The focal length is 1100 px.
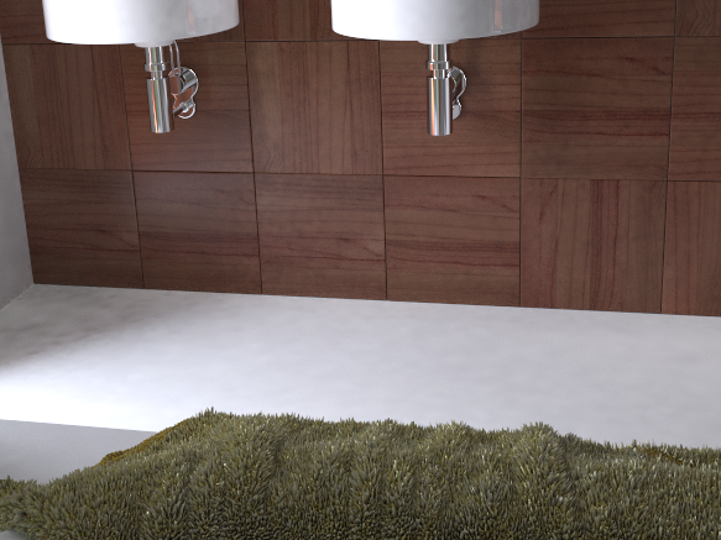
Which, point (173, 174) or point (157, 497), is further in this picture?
point (173, 174)

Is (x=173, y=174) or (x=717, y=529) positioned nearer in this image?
(x=717, y=529)

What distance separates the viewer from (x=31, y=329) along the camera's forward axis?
2.59 metres

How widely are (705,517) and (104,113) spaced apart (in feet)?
6.70

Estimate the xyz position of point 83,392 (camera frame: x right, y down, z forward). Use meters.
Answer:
(-0.58, 0.25, 2.27)

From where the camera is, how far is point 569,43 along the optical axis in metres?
2.37

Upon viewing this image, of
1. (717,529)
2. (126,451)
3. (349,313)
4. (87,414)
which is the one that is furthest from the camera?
(349,313)

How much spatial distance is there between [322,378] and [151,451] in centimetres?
121

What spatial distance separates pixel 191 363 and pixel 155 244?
0.48 meters

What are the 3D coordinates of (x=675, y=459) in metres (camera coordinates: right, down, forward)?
(0.29, 0.18, 1.06)

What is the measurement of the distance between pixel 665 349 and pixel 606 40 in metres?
0.67

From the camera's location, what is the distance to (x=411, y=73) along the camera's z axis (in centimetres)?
246

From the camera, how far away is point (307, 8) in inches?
96.6

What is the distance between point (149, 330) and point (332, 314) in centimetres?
43

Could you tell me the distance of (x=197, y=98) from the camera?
258 centimetres

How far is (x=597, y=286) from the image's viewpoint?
256 centimetres

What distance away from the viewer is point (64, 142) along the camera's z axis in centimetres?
269

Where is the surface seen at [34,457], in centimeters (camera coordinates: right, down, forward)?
(-34, 20, 114)

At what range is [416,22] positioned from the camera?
6.59ft

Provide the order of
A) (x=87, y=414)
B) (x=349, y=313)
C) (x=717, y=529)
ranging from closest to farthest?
1. (x=717, y=529)
2. (x=87, y=414)
3. (x=349, y=313)

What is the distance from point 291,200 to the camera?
8.63 feet

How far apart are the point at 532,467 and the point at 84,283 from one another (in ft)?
6.75

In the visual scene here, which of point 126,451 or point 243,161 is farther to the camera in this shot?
point 243,161
